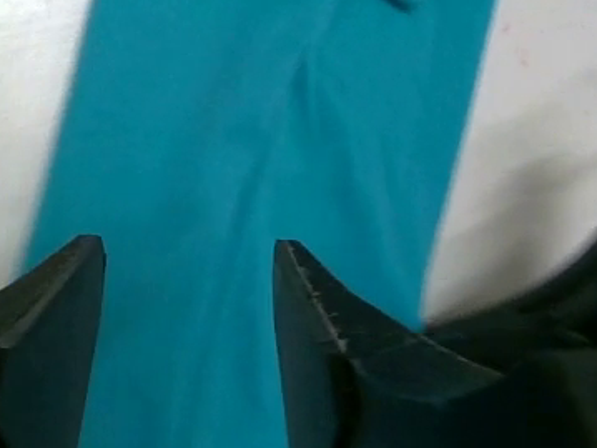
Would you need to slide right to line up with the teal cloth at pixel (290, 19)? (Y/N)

Y.

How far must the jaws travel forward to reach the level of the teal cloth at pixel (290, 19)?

0.168 metres.

